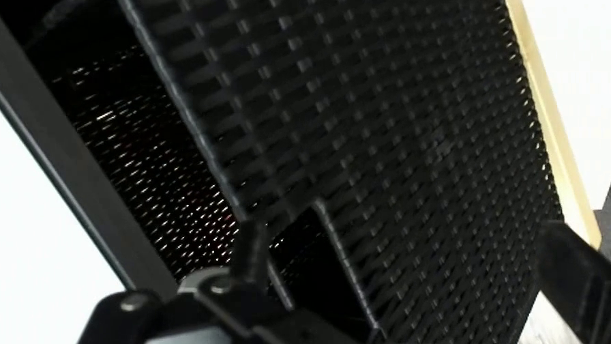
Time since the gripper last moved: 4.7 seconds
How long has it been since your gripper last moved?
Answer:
It has been 4.7 seconds since my gripper last moved.
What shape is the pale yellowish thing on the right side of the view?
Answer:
It is a long, narrow strip.
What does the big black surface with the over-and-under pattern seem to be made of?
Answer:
It seems to be made of woven strips, probably plastic wicker.
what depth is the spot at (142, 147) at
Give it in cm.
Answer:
55.3 centimeters
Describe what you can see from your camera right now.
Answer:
A large black woven object, which looks like a basket or bin, fills most of the view at a tilt, with a dark opening showing more weave inside. Parts of a dark gripper show at the bottom and right edges. The background is mostly bright white, with a pale yellowish strip along the right side of the woven object.
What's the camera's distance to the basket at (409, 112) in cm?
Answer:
29.5 centimeters
